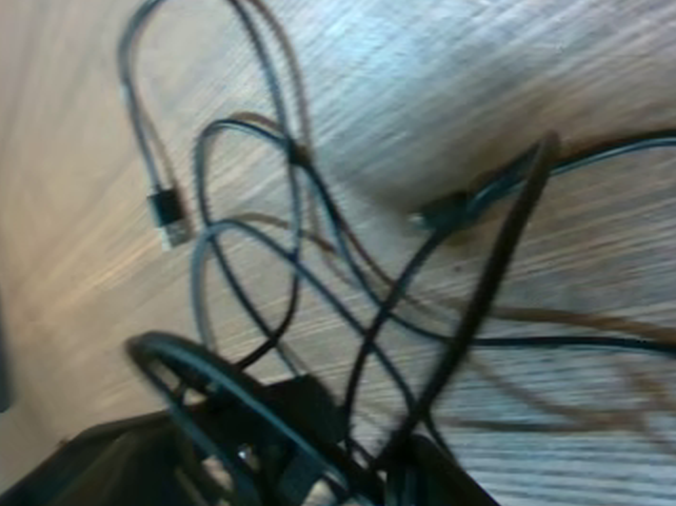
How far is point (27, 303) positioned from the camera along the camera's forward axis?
1.883 feet

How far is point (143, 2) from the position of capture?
0.25m

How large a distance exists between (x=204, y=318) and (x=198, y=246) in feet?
0.15

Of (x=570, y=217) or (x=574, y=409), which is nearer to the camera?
(x=570, y=217)

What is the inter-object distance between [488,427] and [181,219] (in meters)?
0.17

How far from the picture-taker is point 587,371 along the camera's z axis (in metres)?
0.18

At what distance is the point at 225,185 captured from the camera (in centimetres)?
26.7

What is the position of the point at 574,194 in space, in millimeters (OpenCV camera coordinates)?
(60, -15, 164)

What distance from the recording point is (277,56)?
214 millimetres

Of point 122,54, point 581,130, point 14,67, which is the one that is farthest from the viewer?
point 14,67

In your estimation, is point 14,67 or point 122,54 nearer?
point 122,54

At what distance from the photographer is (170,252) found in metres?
0.33

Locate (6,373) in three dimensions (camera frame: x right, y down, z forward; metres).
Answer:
(-0.102, 0.037, 0.181)

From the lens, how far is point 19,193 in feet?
1.51

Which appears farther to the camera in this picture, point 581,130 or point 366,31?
point 366,31

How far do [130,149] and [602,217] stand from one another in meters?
0.23

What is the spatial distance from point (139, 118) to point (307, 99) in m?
0.12

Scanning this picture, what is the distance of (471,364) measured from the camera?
0.696ft

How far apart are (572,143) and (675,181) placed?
24 millimetres

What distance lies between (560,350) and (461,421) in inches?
2.17

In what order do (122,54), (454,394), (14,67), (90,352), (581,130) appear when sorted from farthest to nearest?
(90,352)
(14,67)
(122,54)
(454,394)
(581,130)

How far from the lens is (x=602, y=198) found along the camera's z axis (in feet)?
0.52

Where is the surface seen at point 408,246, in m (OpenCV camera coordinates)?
(0.023, -0.002, 0.209)
